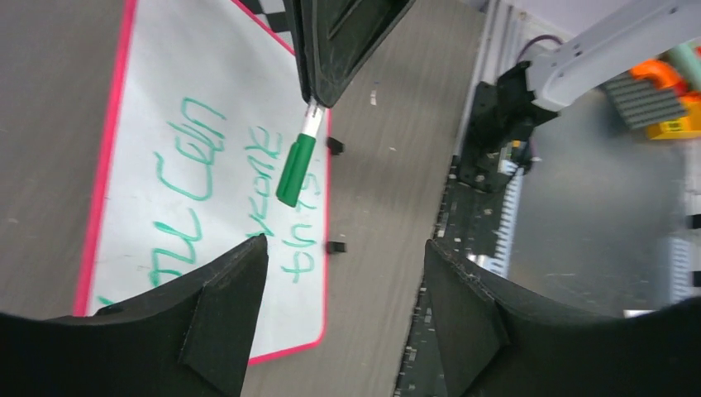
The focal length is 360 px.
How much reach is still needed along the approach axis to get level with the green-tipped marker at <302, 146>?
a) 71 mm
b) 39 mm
a)
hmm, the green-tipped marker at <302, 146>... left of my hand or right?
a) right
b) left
b)
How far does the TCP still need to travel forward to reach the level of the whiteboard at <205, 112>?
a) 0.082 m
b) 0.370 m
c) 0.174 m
c)
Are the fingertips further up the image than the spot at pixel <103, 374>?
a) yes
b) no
a)
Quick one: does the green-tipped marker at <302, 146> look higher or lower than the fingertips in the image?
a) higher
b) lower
a)
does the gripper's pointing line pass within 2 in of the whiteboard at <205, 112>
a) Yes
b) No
b)
